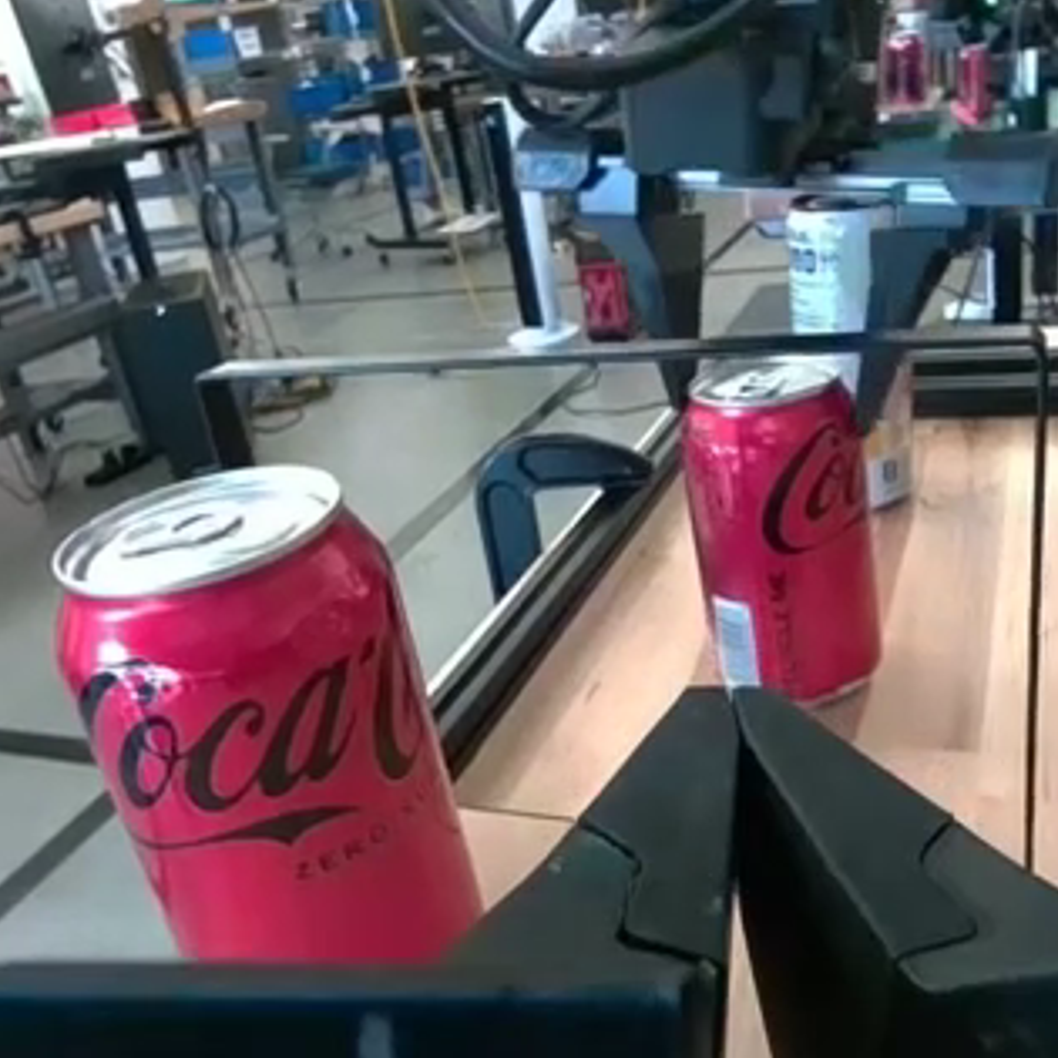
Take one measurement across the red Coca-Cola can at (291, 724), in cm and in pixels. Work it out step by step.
Real size ~ 6.1 cm
Endpoints: (105, 777), (422, 688)
Apparent size = sqrt((422 - 105)**2 + (777 - 688)**2) = 329 px
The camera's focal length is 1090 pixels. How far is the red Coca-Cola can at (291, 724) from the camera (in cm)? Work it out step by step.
Distance from the camera = focal length * real size / apparent size = 1090 * 6.1 / 329 = 20.2 cm
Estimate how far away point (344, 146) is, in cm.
570.3
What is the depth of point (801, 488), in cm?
37.2
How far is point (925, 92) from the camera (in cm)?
193.0
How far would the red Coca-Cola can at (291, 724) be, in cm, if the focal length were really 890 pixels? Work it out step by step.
Distance from the camera = focal length * real size / apparent size = 890 * 6.1 / 329 = 16.5 cm
